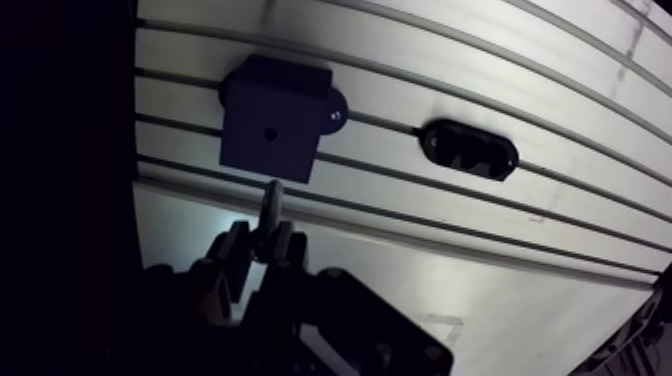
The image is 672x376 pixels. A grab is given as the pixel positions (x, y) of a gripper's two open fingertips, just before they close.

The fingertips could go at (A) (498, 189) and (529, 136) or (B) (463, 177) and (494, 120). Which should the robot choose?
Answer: B

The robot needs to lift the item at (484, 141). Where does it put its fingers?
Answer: [[469, 183], [479, 114]]

